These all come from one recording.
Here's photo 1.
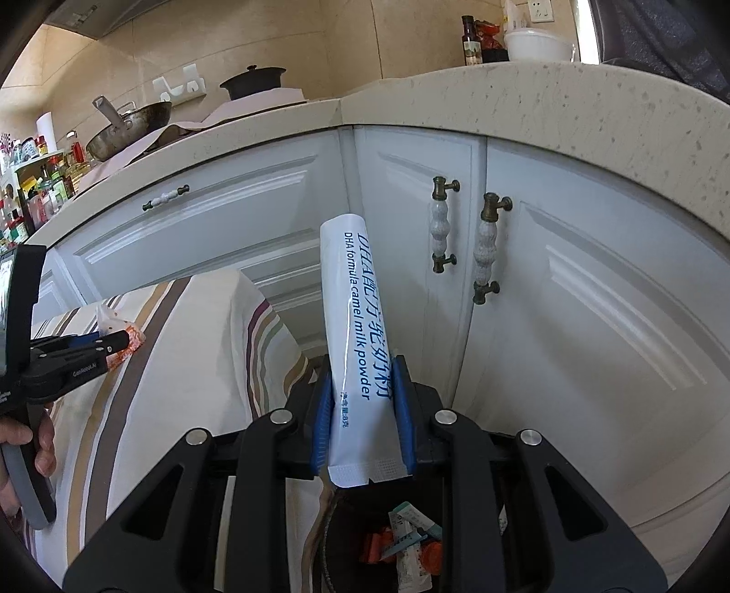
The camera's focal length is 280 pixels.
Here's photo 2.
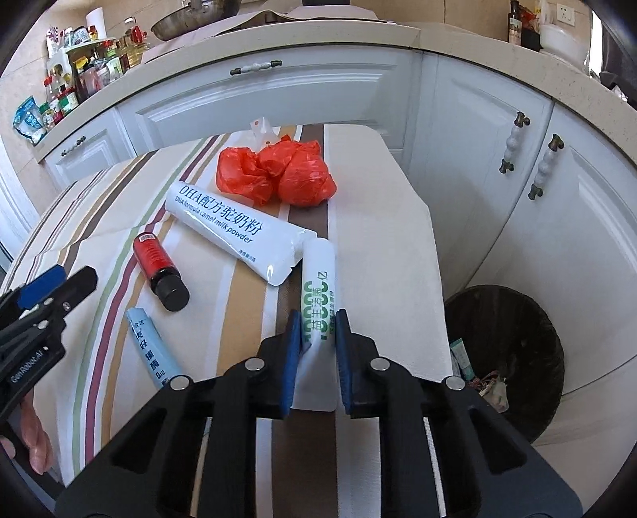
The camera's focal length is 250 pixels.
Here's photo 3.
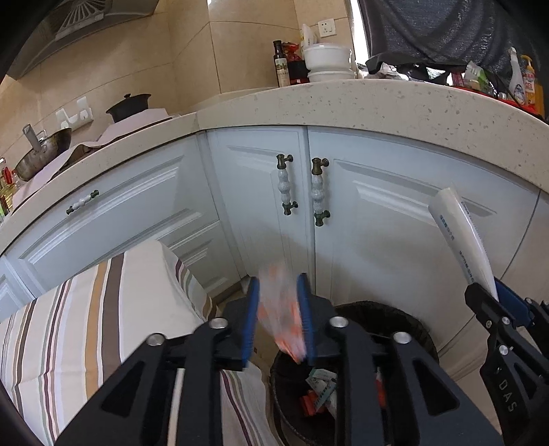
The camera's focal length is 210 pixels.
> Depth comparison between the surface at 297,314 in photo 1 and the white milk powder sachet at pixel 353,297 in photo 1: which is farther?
the surface at 297,314 in photo 1
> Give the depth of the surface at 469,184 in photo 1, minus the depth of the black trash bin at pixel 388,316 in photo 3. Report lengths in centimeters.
-6.2 cm
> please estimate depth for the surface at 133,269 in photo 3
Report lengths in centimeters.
24.7 cm
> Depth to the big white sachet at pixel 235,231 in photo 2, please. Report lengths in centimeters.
15.4 cm
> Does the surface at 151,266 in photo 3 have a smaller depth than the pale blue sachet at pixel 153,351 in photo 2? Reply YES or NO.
NO
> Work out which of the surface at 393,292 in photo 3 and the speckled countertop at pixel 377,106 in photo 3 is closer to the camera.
the speckled countertop at pixel 377,106 in photo 3
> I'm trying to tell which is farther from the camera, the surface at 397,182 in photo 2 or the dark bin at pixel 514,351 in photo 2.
the dark bin at pixel 514,351 in photo 2
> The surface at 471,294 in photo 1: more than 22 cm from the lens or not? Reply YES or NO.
YES
